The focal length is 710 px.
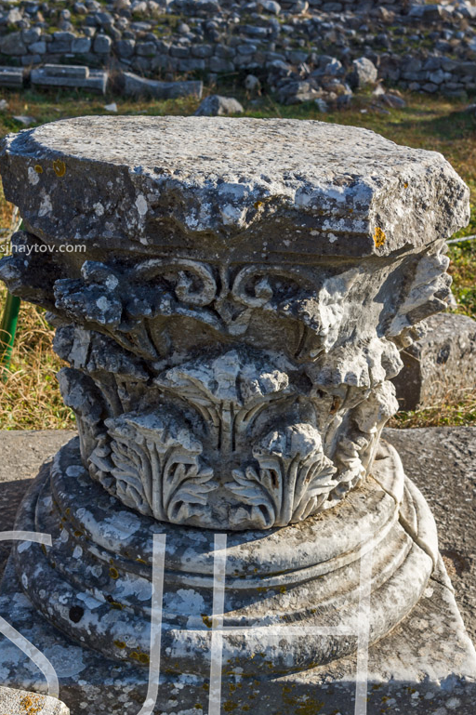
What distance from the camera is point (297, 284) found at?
1.83 metres

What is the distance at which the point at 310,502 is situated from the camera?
215 centimetres

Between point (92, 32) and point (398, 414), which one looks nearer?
point (398, 414)

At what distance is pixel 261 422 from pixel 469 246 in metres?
4.80

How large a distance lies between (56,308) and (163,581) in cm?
83

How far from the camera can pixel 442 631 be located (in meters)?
2.09

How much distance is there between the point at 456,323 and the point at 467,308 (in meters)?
1.05

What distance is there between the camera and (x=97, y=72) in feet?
34.8

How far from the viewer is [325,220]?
173cm

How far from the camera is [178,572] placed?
2.03m

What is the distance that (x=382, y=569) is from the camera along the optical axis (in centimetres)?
216

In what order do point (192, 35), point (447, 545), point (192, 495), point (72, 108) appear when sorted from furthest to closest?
1. point (192, 35)
2. point (72, 108)
3. point (447, 545)
4. point (192, 495)

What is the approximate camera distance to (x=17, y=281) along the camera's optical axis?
6.98 ft

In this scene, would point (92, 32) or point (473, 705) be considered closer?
point (473, 705)

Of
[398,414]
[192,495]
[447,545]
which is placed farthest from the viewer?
[398,414]

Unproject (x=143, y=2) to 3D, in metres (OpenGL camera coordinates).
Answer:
(-1.59, 5.98, -12.21)

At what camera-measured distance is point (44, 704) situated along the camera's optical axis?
1.74 m

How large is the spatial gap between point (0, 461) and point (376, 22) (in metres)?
12.8

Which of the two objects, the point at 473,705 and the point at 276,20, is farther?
the point at 276,20

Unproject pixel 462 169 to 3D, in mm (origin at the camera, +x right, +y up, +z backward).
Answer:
(2522, 2108, -8107)

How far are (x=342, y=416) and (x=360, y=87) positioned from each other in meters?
10.4

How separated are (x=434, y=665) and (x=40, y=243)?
1.66 m

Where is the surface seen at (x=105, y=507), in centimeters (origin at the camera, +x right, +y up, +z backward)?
(-41, -47, -222)
